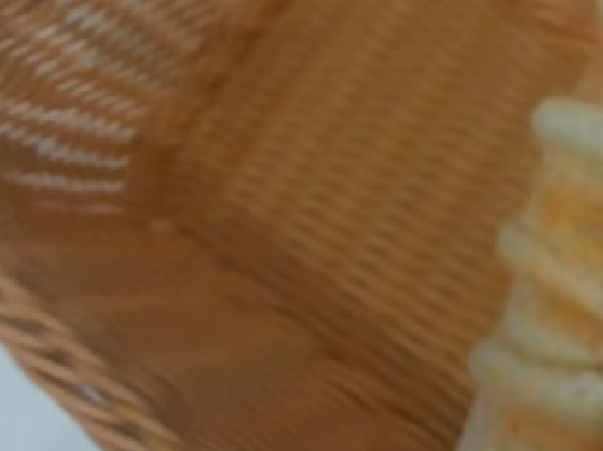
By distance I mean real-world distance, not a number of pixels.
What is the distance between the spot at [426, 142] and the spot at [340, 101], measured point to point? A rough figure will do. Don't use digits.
thirty-three millimetres

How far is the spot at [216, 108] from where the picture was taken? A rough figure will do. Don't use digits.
three hundred fifty millimetres

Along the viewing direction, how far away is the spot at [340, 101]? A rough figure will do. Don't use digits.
three hundred thirty-six millimetres

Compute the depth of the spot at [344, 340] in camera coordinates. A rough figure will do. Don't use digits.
three hundred fifteen millimetres

